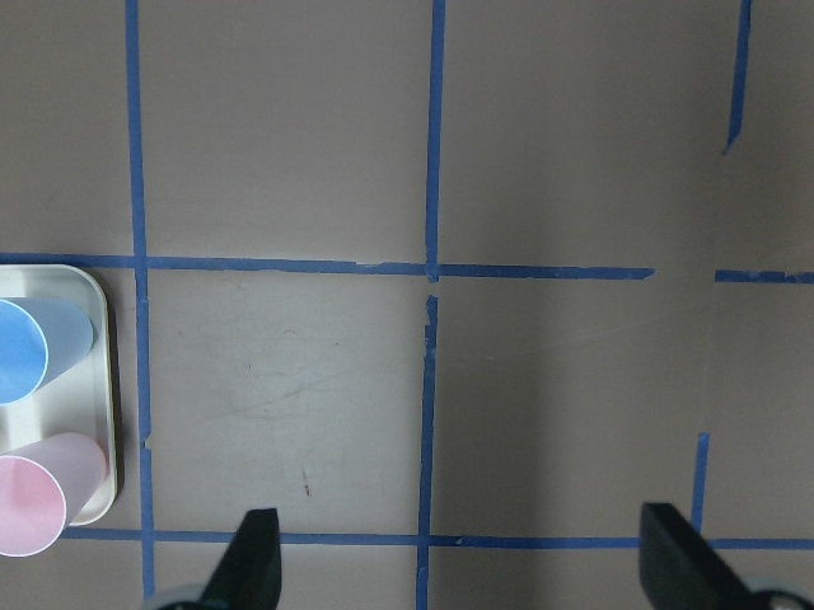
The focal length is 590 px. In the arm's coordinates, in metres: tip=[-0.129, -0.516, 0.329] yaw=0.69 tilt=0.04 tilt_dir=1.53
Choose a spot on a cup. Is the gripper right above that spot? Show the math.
Cup: at (52, 475)
Where the gripper would land: (418, 341)
Offset right in the picture ≈ -0.265 m
Offset up in the picture ≈ -0.079 m
Picture right, in the arm's axes = (cos(yaw), sin(yaw)) = (cos(0.69), sin(0.69)) = (0.771, 0.637)
Picture up, in the arm's axes = (-sin(yaw), cos(yaw)) = (-0.637, 0.771)
Move = offset right × picture right + offset up × picture up = -0.265 × (0.771, 0.637) + (-0.079) × (-0.637, 0.771) = (-0.154, -0.230) m
New position = tip + move = (-0.129, -0.516) + (-0.154, -0.230) = (-0.283, -0.746) m
Distance to move = √((-0.154)² + (-0.230)²) = 0.277 m
Lined up (within 0.02 m)? 0.277 ≥ 0.02, so no
